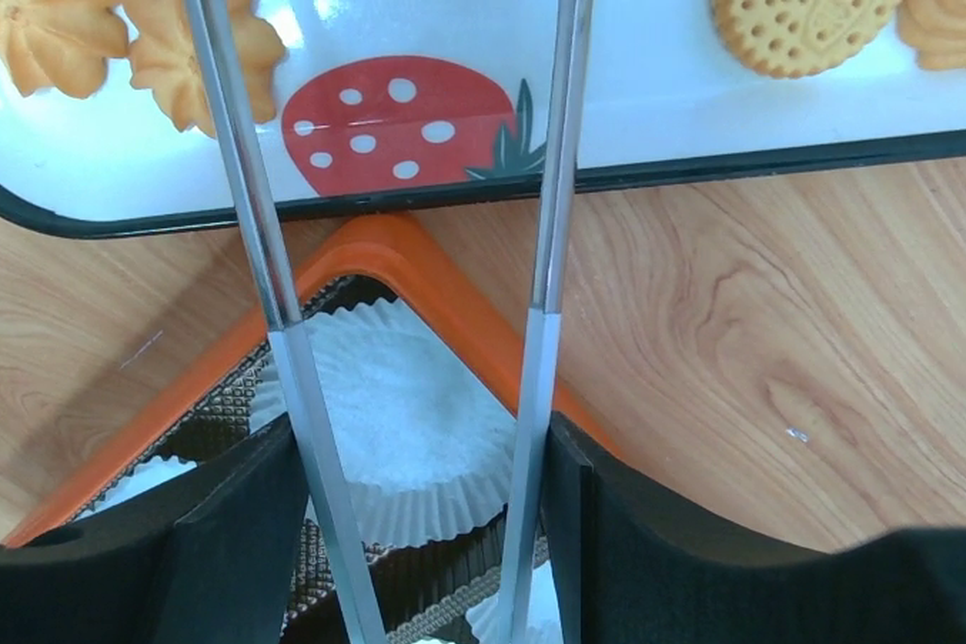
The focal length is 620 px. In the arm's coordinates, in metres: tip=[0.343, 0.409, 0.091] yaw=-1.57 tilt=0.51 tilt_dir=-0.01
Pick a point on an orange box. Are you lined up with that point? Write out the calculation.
Orange box: pixel (385, 243)
Going straight down, the gripper lands at: (430, 343)
Gap right in the picture ≈ -0.009 m
Gap up in the picture ≈ 0.040 m
Picture right, in the arm's axes = (cos(yaw), sin(yaw)) = (cos(-1.57), sin(-1.57)) = (0.001, -1.000)
Picture up, in the arm's axes = (-sin(yaw), cos(yaw)) = (1.000, 0.001)
Move = gap right × picture right + gap up × picture up = -0.009 × (0.001, -1.000) + 0.040 × (1.000, 0.001) = (0.040, 0.009) m
Goal = tip + move = (0.343, 0.409) + (0.040, 0.009) = (0.383, 0.418) m
Distance to move = √(0.040² + 0.009²) = 0.041 m
Lined up (within 0.02 m)? 0.041 ≥ 0.02, so no
